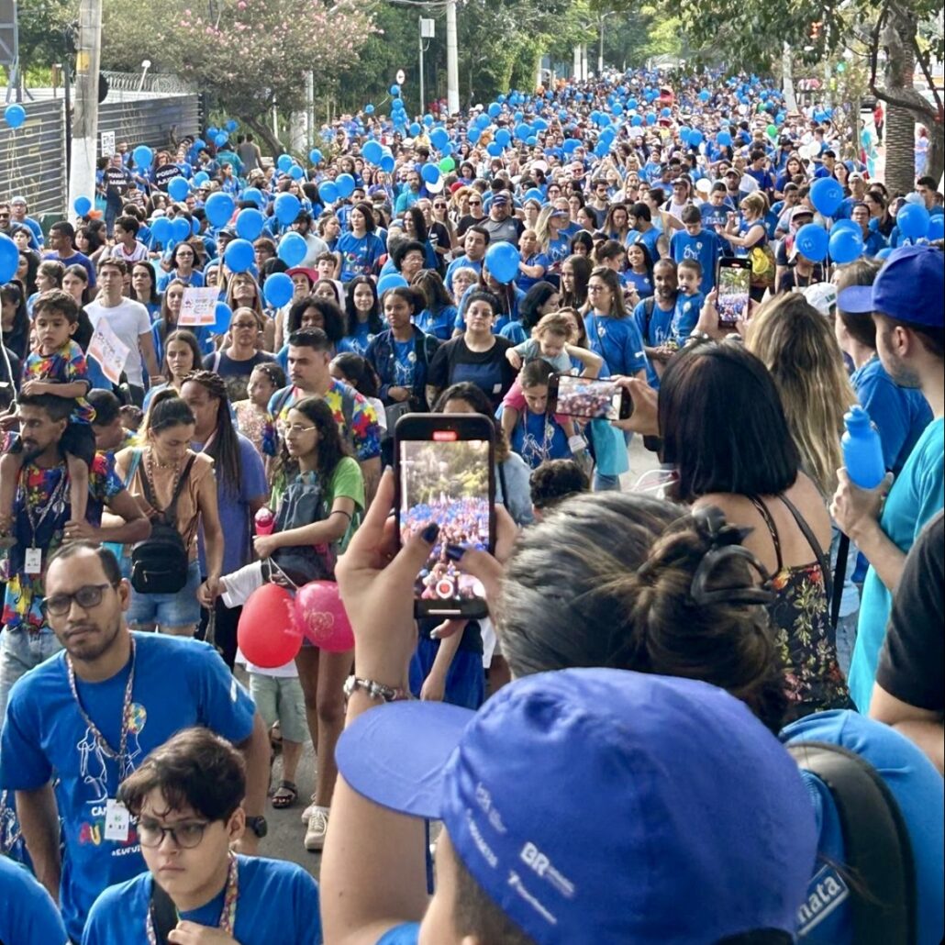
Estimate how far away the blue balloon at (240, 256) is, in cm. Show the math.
Edges: (238, 238), (238, 273)
Physical size ≈ 24.1 cm
Size in the image = 273 - 238 = 35 px
Focal length ≈ 1690 px
Distance from the camera = focal length · physical size / size in the image = 1690 · 24.1 / 35 = 1163.7 cm
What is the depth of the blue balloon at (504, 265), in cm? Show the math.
Edges: (502, 241), (502, 283)
Physical size ≈ 29.1 cm
Size in the image = 283 - 241 = 42 px
Distance from the camera = focal length · physical size / size in the image = 1690 · 29.1 / 42 = 1170.9 cm
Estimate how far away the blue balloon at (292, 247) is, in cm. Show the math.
Edges: (292, 231), (292, 267)
Physical size ≈ 28.4 cm
Size in the image = 267 - 231 = 36 px
Distance from the camera = focal length · physical size / size in the image = 1690 · 28.4 / 36 = 1333.2 cm
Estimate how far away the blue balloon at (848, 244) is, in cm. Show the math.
Edges: (843, 227), (843, 264)
Physical size ≈ 25.4 cm
Size in the image = 264 - 227 = 37 px
Distance from the camera = focal length · physical size / size in the image = 1690 · 25.4 / 37 = 1160.2 cm
